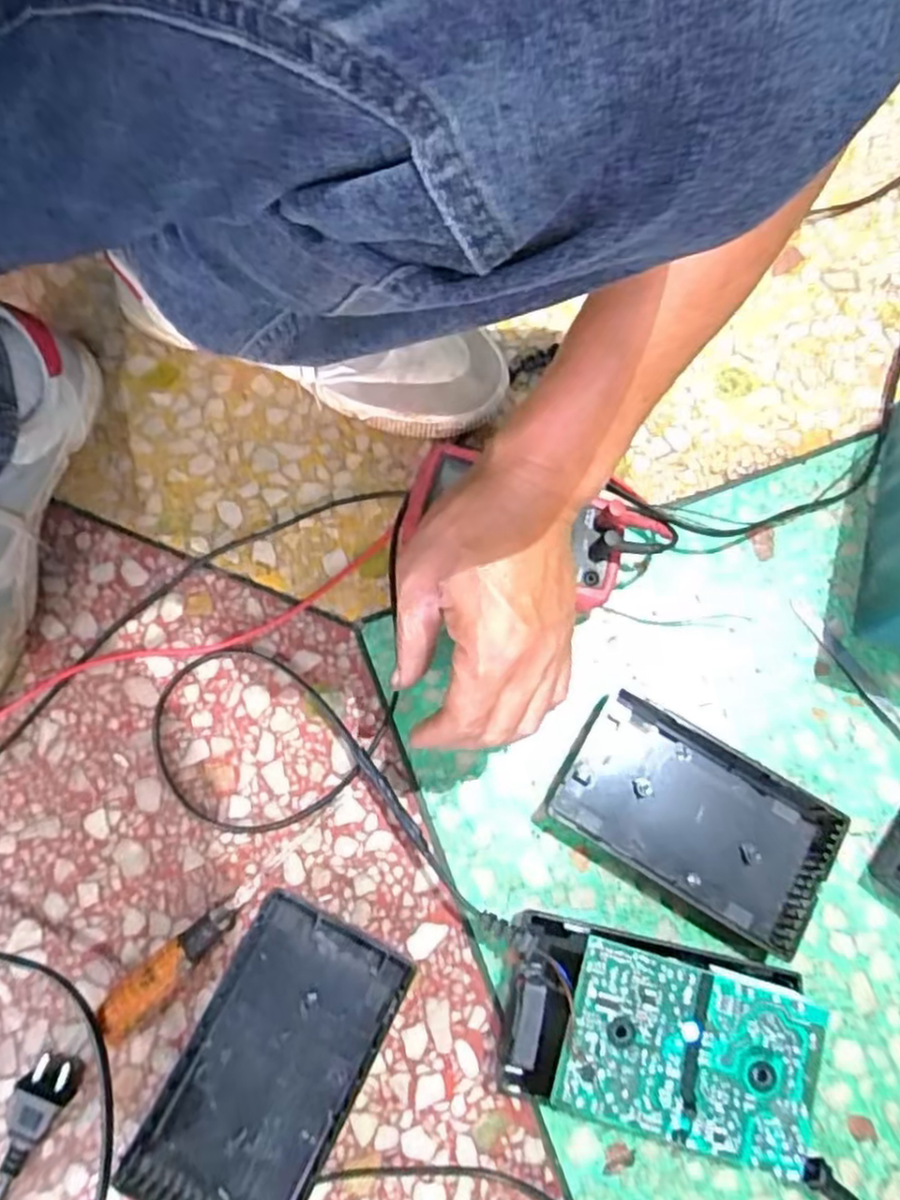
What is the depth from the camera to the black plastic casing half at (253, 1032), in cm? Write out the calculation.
Edges: (304, 900), (137, 1199)
Physical span across the view ≈ 17.6 cm
Apparent span = sqrt((304 - 137)^2 + (1199 - 900)^2) = 342 px
Focal length ≈ 750 px
Depth = focal length * physical span / apparent span = 750 * 17.6 / 342 = 38.6 cm
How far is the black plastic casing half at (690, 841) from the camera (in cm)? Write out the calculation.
Edges: (566, 757), (817, 902)
Physical span across the view ≈ 16.7 cm
Apparent span = sqrt((817 - 566)^2 + (902 - 757)^2) = 290 px
Depth = focal length * physical span / apparent span = 750 * 16.7 / 290 = 43.2 cm
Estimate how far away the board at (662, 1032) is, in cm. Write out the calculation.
Edges: (503, 1009), (816, 1084)
Physical span across the view ≈ 16.5 cm
Apparent span = sqrt((816 - 503)^2 + (1084 - 1009)^2) = 322 px
Depth = focal length * physical span / apparent span = 750 * 16.5 / 322 = 38.4 cm
